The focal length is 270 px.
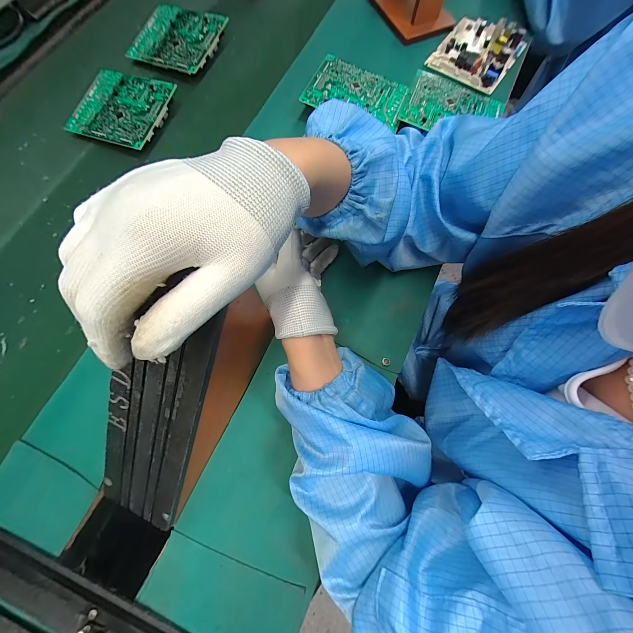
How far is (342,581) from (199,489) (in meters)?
0.157

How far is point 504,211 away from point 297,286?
0.589 ft

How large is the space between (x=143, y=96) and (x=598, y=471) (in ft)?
2.081

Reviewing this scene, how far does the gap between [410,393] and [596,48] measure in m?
0.412

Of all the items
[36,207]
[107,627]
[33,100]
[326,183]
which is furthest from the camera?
[33,100]

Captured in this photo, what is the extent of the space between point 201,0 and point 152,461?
846 mm

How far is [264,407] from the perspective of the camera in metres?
0.307

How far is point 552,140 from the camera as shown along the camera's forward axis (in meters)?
0.177

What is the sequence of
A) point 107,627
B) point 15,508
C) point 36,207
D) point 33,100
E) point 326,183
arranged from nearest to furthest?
point 326,183
point 107,627
point 15,508
point 36,207
point 33,100

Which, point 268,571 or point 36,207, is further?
point 36,207

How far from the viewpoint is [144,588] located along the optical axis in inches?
10.29

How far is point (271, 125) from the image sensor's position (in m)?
0.428

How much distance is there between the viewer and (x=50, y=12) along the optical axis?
1.550 feet

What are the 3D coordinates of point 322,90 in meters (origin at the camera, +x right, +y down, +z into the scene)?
(0.009, -0.326, 0.392)

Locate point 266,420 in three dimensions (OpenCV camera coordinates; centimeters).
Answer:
(-5.6, 11.5, 30.3)

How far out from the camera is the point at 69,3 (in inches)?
18.88

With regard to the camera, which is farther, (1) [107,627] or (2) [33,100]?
(2) [33,100]

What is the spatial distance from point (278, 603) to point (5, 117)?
0.737 m

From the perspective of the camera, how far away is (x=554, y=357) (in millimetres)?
189

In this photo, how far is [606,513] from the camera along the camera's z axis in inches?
5.10

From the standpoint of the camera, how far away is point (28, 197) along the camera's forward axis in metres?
0.391

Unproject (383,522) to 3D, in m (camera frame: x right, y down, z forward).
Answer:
(0.056, 0.175, 0.230)

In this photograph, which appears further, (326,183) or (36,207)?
(36,207)
